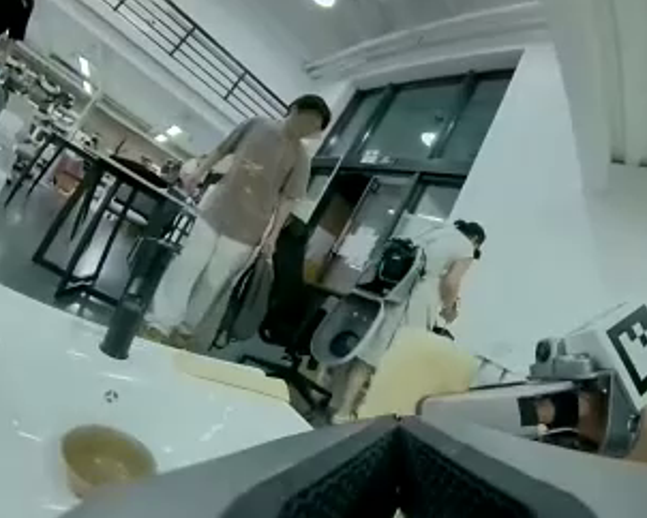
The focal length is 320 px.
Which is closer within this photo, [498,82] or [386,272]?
[386,272]

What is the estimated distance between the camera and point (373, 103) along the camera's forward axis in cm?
545.2

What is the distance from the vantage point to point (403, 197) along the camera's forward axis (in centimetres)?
394.0

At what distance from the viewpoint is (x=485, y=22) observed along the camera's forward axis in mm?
3430

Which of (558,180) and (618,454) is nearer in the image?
(618,454)

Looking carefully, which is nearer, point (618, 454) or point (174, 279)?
point (618, 454)

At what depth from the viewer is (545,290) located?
205.0cm

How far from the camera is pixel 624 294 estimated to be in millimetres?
1595

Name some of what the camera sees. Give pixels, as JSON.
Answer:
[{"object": "bowl", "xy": [110, 459]}]

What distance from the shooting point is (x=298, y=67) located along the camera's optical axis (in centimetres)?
636.6

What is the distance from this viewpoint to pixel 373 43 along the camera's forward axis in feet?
16.189

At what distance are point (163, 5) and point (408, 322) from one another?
21.329ft

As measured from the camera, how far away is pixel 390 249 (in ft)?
6.138

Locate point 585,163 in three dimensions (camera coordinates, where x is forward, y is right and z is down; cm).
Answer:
(183.0, 189.8, -73.4)

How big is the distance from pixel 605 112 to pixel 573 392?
7.769ft

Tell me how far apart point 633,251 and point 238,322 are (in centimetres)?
267.8

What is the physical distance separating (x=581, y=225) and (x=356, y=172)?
3.372 m

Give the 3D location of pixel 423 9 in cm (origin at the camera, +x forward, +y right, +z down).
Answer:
(438.2, 144.3, -416.5)
